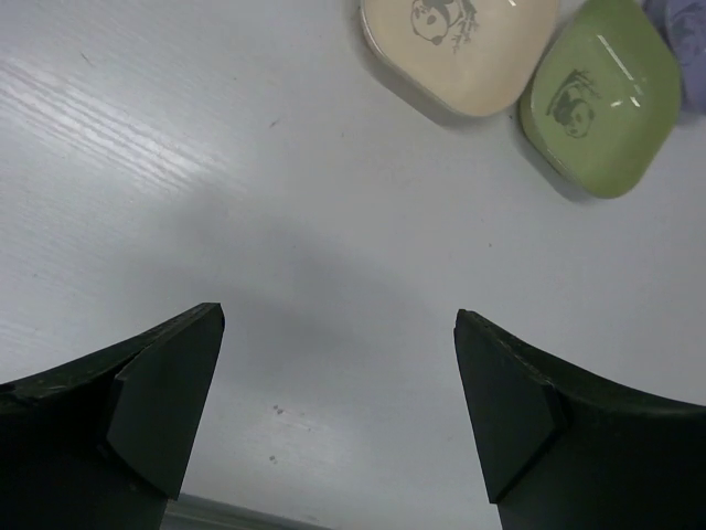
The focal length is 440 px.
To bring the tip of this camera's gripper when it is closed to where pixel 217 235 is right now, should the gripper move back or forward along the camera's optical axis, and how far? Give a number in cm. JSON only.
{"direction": "forward", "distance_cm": 14.7}

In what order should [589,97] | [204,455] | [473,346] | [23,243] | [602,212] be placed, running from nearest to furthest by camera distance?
[473,346], [23,243], [204,455], [589,97], [602,212]

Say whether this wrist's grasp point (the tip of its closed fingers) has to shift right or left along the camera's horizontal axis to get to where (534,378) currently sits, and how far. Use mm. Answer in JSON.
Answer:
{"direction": "right", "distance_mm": 42}

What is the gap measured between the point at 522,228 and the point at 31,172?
0.364 meters

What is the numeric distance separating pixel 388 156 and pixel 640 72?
0.821 ft

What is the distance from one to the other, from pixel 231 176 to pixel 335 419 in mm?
204

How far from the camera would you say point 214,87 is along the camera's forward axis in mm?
281

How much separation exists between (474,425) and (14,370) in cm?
28.7

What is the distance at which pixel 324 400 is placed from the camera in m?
0.342

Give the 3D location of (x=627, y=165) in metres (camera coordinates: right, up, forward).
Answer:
(0.248, 0.094, 0.388)

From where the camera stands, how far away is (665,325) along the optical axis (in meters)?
0.464

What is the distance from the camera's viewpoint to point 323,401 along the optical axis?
0.342m

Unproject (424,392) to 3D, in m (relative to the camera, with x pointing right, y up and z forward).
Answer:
(0.061, -0.106, 0.372)

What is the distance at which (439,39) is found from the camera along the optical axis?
329 millimetres

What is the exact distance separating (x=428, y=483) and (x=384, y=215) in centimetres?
24.5

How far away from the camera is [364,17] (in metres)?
0.292

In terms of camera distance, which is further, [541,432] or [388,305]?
[388,305]

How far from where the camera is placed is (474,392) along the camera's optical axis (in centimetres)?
12.3

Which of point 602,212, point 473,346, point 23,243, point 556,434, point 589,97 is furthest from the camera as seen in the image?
point 602,212

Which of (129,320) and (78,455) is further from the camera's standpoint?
(129,320)

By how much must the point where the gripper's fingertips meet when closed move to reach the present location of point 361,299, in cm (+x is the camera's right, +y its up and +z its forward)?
(1.3, -0.7, 19.0)

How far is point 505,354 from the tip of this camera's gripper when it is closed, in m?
0.065

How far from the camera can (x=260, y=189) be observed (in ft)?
0.988

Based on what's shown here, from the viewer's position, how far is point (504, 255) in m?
0.379

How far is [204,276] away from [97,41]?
156mm

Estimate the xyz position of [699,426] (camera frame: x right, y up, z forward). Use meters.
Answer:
(0.036, -0.016, 0.045)

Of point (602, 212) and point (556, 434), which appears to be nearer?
point (556, 434)
